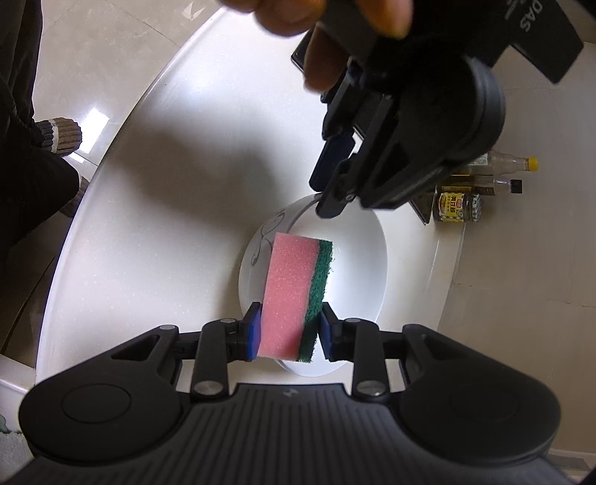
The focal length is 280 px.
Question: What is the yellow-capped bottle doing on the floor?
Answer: It's on the counter, not the floor.

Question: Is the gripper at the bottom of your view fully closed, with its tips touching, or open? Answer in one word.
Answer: Open

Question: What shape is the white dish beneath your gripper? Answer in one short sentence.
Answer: The white dish is round.

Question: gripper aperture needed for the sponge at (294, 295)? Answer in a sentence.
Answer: Edge to edge, the sponge at (294, 295) spans 1.1 inches.

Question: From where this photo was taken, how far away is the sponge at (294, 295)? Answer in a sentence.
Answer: The sponge at (294, 295) lies at roughly 5.2 inches from the camera.

